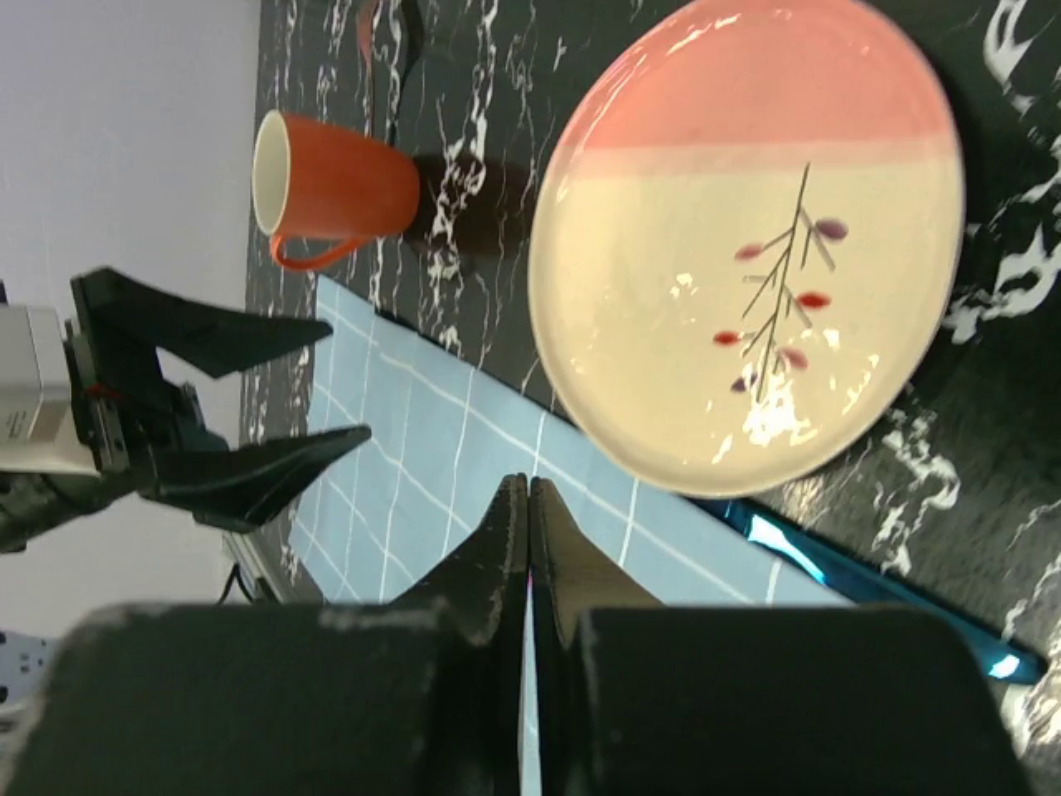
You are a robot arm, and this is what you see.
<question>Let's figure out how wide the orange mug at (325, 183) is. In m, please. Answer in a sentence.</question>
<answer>The width of the orange mug at (325, 183) is 0.120 m.</answer>
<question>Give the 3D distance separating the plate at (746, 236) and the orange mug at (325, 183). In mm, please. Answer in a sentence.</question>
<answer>Measured in 3D, the distance from the plate at (746, 236) to the orange mug at (325, 183) is 294 mm.</answer>
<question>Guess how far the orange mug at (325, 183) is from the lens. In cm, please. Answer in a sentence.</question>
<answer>The distance between the lens and the orange mug at (325, 183) is 43.5 cm.</answer>
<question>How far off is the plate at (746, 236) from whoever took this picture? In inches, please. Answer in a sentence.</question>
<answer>The z-distance from the camera to the plate at (746, 236) is 10.5 in.</answer>
